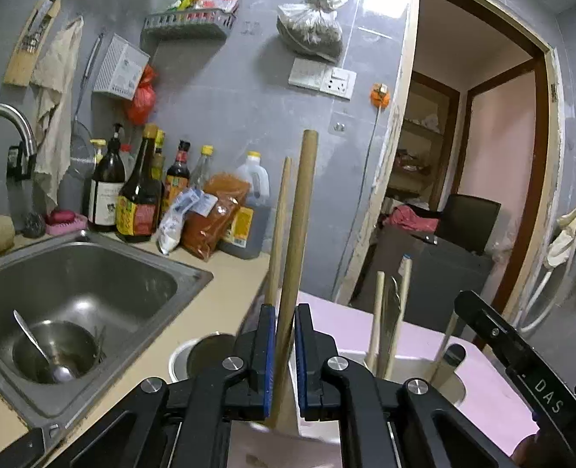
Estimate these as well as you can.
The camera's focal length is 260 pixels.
How far is the steel sink @ 117,264 from me, looking through this camera? around 46.9 centimeters
For this image, determine the depth of pixel 361,189. around 67.9 centimeters
How far off is the white utensil holder @ 450,384 from whoever took this picture? around 14.1 centimeters
From the camera's point of view, is pixel 470,381 or the steel pot @ 194,359 farther away? pixel 470,381
How much distance lies between the doorway @ 472,170 and pixel 361,189, point to point? around 134.9 centimeters
How far does the doorway @ 472,170 lie from the point of view of this shot? around 143.9 centimeters
what is distance of the long wooden utensil handle @ 297,229 to the camera around 11.9 centimeters
Estimate the distance from the camera to pixel 312,457. around 9.2 centimeters
